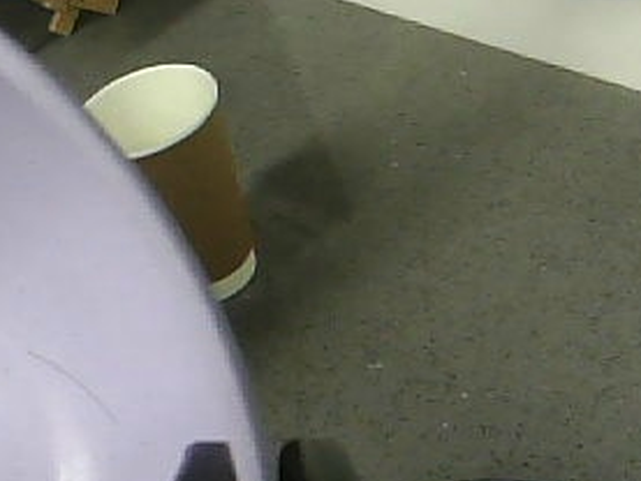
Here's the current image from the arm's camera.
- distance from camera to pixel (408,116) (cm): 80.3
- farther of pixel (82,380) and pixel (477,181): pixel (477,181)
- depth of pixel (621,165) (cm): 71.8
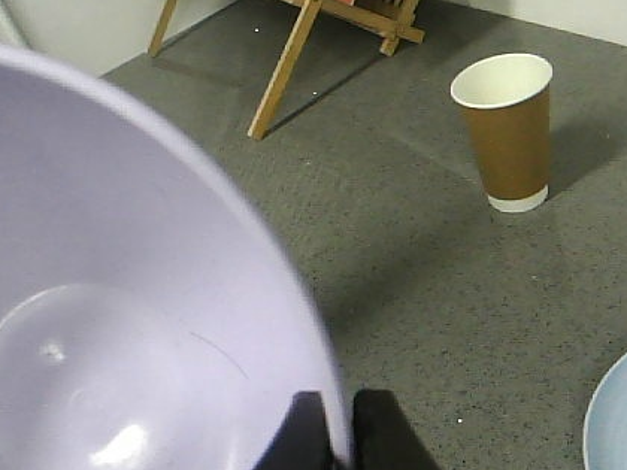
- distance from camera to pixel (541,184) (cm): 69.4
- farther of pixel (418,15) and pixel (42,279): pixel (418,15)
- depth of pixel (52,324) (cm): 16.3
